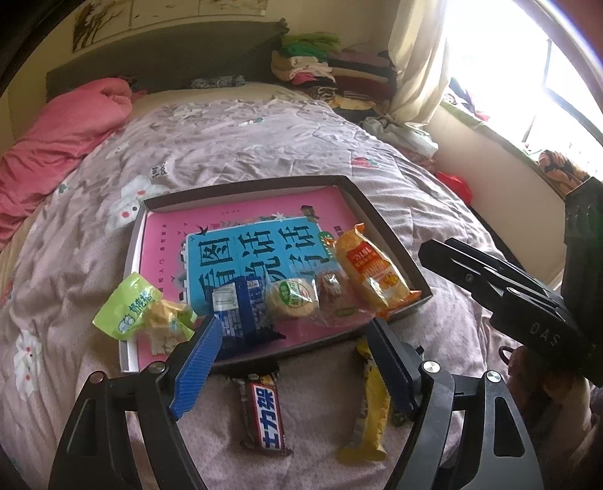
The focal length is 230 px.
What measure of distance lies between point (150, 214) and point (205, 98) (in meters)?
1.124

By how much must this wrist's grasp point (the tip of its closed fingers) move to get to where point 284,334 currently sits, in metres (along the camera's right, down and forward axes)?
(-0.010, 0.029, 0.057)

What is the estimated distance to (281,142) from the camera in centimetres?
51.4

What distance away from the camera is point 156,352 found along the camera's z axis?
0.171 metres

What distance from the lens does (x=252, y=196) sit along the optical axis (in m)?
0.316

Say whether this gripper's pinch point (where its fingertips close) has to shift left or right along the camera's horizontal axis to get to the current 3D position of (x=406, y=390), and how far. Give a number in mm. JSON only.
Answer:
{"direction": "right", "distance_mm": 39}

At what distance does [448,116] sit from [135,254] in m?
1.962

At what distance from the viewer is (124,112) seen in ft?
1.891

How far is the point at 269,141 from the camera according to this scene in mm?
509

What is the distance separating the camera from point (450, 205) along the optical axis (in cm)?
39.4

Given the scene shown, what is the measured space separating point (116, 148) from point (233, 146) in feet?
1.151

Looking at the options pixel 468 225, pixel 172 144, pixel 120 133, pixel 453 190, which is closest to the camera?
pixel 468 225

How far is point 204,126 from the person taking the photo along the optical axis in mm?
544

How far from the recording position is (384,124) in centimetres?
133.0

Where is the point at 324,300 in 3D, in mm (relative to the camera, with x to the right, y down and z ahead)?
(24, 37, 201)

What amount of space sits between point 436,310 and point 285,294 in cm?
18.1

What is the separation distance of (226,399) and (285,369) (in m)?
0.056

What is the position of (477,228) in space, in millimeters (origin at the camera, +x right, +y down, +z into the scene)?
(361, -58, 359)

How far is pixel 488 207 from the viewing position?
1154 mm

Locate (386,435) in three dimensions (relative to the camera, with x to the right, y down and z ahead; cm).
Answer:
(8.1, 15.9, 15.2)

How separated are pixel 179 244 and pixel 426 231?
1.120ft

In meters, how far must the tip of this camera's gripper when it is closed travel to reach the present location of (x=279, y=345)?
0.067

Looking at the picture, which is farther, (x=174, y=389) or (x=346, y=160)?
(x=346, y=160)

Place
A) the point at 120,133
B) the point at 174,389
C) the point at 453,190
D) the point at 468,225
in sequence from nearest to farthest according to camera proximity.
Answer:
the point at 174,389
the point at 468,225
the point at 120,133
the point at 453,190

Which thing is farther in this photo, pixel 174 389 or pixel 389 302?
pixel 389 302

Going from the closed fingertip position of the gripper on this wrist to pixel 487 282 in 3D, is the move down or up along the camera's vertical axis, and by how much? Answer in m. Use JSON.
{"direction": "up", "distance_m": 0.022}

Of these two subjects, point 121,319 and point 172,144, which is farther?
point 172,144
